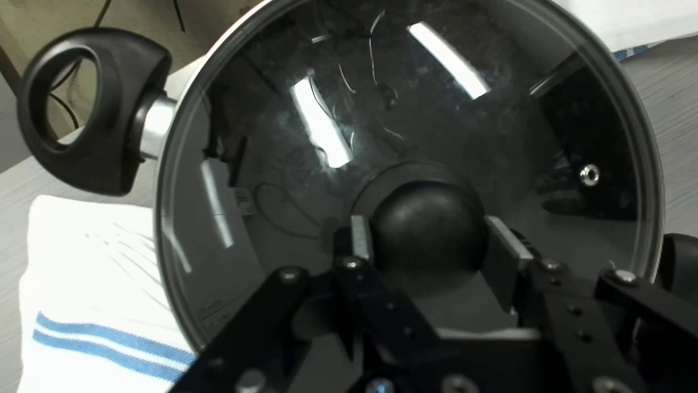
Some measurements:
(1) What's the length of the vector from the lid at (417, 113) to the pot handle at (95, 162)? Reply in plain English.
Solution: The distance is about 6.3 inches.
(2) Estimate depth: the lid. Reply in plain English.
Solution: Close to 7.3 inches.
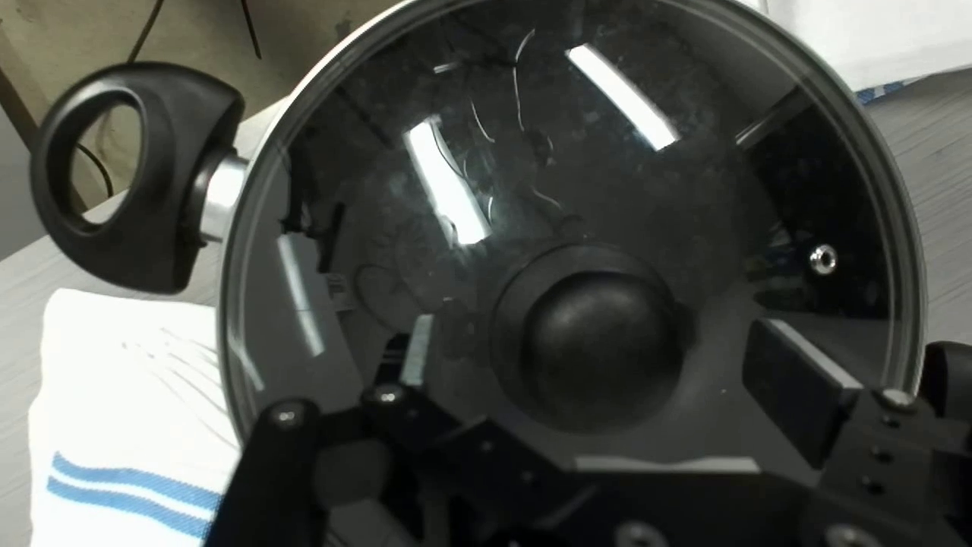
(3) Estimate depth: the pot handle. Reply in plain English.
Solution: Close to 7.8 inches.
